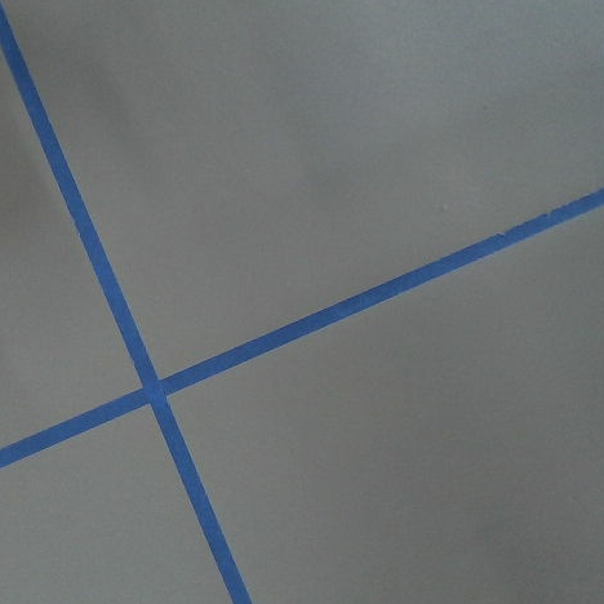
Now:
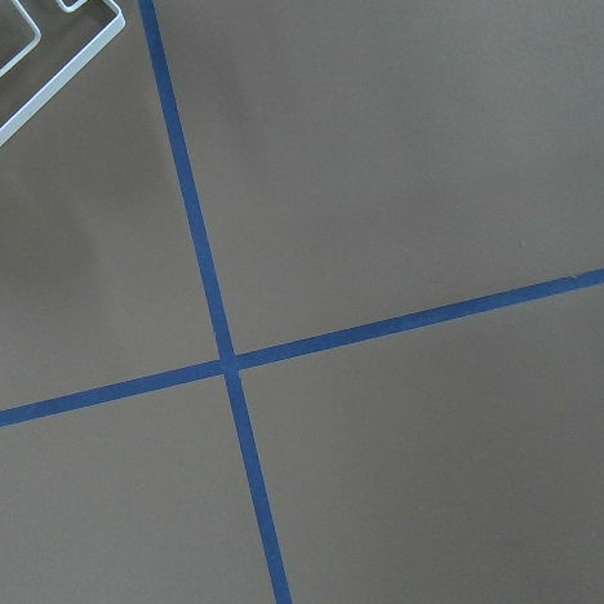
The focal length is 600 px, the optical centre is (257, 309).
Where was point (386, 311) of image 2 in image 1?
[315, 303]
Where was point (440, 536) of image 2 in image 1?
[413, 533]
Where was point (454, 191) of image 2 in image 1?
[364, 164]
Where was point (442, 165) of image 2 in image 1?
[346, 138]
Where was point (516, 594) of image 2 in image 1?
[502, 578]
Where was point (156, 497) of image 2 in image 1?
[98, 553]
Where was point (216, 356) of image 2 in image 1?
[138, 385]
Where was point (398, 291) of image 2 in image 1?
[323, 279]
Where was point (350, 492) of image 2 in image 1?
[309, 505]
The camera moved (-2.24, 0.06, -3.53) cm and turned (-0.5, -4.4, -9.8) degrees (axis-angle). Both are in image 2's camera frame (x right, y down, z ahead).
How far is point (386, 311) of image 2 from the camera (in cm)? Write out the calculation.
Same point in image 1: (315, 303)
Lens distortion: small
With the camera's turn undone = (315, 303) rotated by (0.5, 4.4, 9.8) degrees = (362, 312)
Disparity in x = 362 - 386 = -24 px
Pixels from centre = 362 - 257 = 105 px
Depth = (focal length * move right - pixels from centre * move ahead) / disparity = (600 * (-2.24) - 105 * (-3.53)) / (-24) = (-1344 - (-370.65)) / (-24) = -973.35 / (-24) = 40.6 cm
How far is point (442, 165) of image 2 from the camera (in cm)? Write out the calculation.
Same point in image 1: (346, 138)
Lens distortion: small
With the camera's turn undone = (346, 138) rotated by (0.5, 4.4, 9.8) degrees = (423, 151)
Disparity in x = 423 - 442 = -19 px
Pixels from centre = 423 - 257 = 166 px
Depth = (focal length * move right - pixels from centre * move ahead) / disparity = (600 * (-2.24) - 166 * (-3.53)) / (-19) = (-1344 - (-585.98)) / (-19) = -758.02 / (-19) = 39.9 cm
